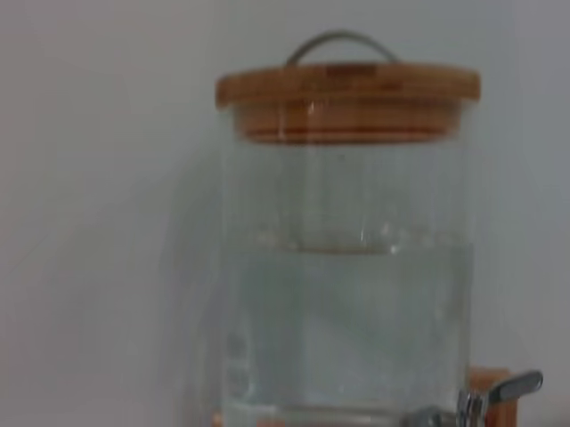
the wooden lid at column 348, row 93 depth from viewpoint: 0.249 metres.
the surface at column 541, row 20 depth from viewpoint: 0.459 metres.
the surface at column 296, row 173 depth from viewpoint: 0.299 metres.
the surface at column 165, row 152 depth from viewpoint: 0.418 metres.
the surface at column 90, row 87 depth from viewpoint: 0.412 metres.
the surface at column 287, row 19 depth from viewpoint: 0.424 metres.
